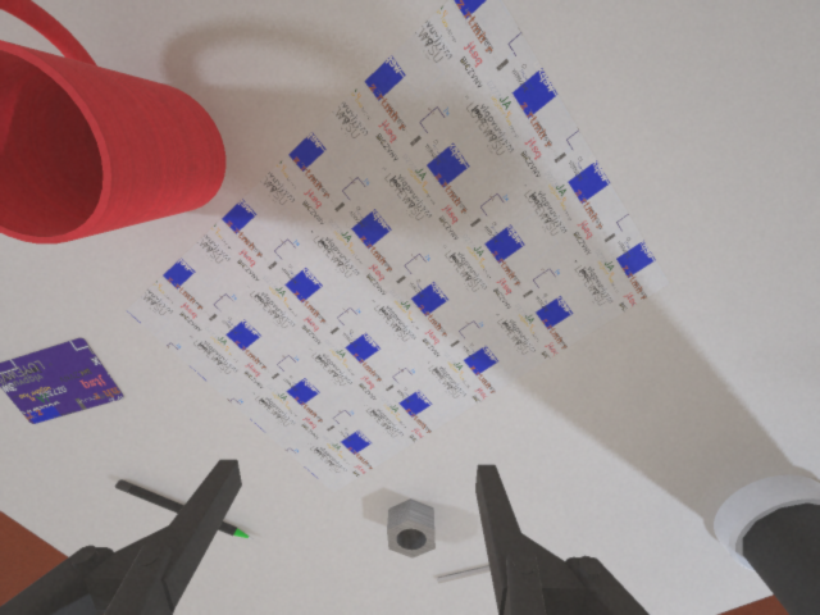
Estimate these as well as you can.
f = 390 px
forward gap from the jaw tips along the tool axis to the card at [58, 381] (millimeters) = 150
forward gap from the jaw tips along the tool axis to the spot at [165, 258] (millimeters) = 147
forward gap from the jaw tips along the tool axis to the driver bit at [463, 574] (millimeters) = 149
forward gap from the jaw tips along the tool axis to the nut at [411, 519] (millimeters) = 131
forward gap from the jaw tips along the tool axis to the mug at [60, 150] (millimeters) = 110
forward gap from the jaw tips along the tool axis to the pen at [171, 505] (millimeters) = 148
